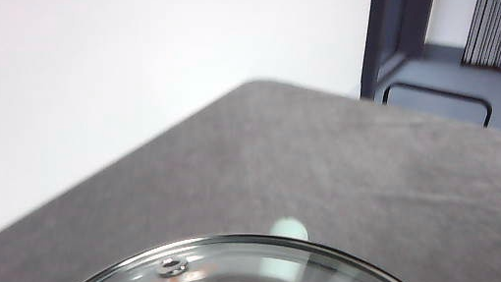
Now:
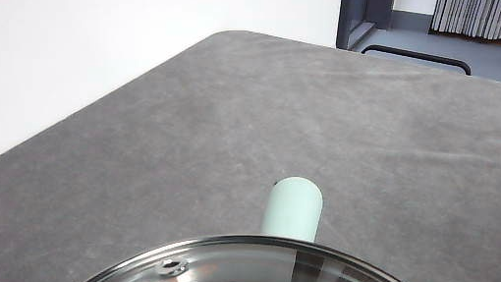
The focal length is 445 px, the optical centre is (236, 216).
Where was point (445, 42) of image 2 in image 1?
[476, 75]
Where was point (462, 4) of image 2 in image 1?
[493, 38]
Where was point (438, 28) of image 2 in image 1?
[470, 61]
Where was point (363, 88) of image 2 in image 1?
[370, 135]
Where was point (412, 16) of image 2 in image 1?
[443, 48]
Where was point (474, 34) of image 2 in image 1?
out of view
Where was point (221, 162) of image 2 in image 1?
[243, 199]
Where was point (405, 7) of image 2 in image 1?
[437, 39]
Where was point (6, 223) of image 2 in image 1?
[72, 245]
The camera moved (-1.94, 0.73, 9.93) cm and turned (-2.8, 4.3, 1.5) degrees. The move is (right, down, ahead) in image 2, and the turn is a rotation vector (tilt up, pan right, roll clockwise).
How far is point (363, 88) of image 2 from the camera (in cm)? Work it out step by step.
Match in image 1: (370, 135)
Lens distortion: small
With the camera's turn undone = (370, 135) rotated by (2.8, -4.3, -1.5) degrees = (333, 111)
Parallax in x = 333 − 363 = -30 px
Pixels from centre = 333 − 236 = 97 px
Depth = (focal length × move right − pixels from centre × move ahead) / parallax = (445 × (-1.94) − 97 × 9.93) / (-30) = (-863.3 − 963.21) / (-30) = -1826.51 / (-30) = 60.9 cm
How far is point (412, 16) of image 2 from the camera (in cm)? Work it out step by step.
Match in image 1: (443, 48)
Lens distortion: small
With the camera's turn undone = (443, 48) rotated by (2.8, -4.3, -1.5) degrees = (403, 23)
Parallax in x = 403 − 412 = -9 px, too small to triangulate
Depth by eye ≈ 299.3 cm
